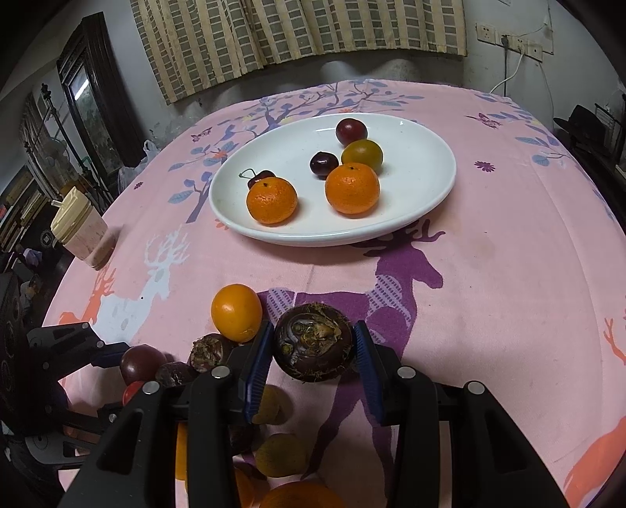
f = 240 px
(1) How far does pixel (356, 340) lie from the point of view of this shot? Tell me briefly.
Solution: In this image, the depth of pixel (356, 340) is roughly 11.2 cm.
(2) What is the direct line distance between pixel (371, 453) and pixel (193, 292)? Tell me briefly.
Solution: The actual distance between pixel (371, 453) and pixel (193, 292) is close to 18.4 cm.
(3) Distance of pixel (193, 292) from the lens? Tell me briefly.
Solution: Seen from the camera, pixel (193, 292) lies at a depth of 19.3 cm.
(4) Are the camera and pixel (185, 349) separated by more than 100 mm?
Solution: yes
